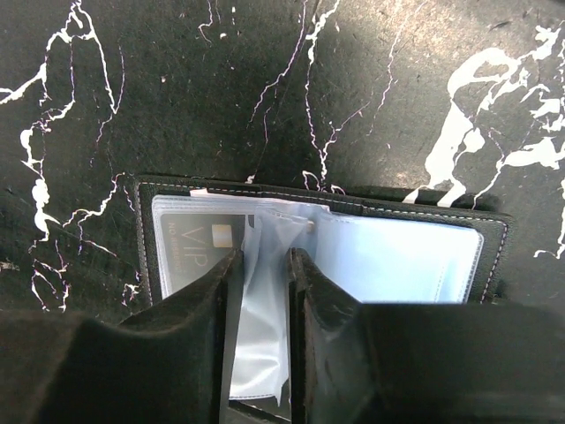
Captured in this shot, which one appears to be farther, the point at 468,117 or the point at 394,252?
the point at 394,252

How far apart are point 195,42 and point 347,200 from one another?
84 millimetres

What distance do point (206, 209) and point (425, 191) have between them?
0.092 m

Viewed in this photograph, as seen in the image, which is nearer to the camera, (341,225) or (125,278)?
(341,225)

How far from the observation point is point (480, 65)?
4.66 inches

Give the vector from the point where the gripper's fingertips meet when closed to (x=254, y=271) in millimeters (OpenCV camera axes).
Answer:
(-5, 9, 8)

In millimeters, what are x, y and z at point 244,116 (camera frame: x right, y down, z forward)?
(-15, -39, 137)

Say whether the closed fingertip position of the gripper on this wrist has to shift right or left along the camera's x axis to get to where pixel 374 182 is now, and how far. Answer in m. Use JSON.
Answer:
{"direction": "right", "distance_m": 0.045}

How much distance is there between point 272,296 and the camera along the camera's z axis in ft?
0.528

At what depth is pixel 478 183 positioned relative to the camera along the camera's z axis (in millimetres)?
135

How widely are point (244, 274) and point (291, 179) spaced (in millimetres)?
46

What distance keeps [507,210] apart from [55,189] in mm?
200

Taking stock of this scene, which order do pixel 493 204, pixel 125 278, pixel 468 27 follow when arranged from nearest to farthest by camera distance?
pixel 468 27 → pixel 493 204 → pixel 125 278

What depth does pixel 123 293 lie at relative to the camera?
0.185m

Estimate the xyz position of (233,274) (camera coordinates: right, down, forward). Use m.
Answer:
(-0.016, 0.019, 0.113)

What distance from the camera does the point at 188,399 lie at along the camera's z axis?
0.062 meters

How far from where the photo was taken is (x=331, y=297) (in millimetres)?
89

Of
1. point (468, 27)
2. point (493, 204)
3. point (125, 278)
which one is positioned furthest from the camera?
point (125, 278)

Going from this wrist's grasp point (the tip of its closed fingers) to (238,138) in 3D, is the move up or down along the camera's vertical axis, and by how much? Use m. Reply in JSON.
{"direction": "up", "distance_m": 0.048}

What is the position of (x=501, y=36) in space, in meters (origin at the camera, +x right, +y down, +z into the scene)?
(0.073, -0.059, 0.114)

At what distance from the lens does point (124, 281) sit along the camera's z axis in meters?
0.181

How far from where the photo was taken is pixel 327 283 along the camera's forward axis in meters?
0.099

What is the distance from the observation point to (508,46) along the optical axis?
0.377ft

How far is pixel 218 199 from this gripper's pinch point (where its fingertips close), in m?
0.031

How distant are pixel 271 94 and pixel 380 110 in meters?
0.041
